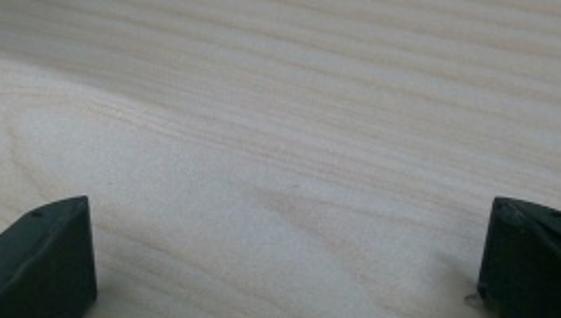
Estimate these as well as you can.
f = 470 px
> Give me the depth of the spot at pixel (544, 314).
Roughly 7.5 cm from the viewpoint.
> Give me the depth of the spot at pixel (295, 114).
Roughly 12.6 cm from the viewpoint.
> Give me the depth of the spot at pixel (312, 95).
Roughly 13.0 cm from the viewpoint.
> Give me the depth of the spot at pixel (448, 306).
Roughly 10.1 cm from the viewpoint.
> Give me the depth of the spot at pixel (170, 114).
Roughly 12.4 cm from the viewpoint.
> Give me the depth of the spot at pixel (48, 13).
Roughly 14.2 cm from the viewpoint.
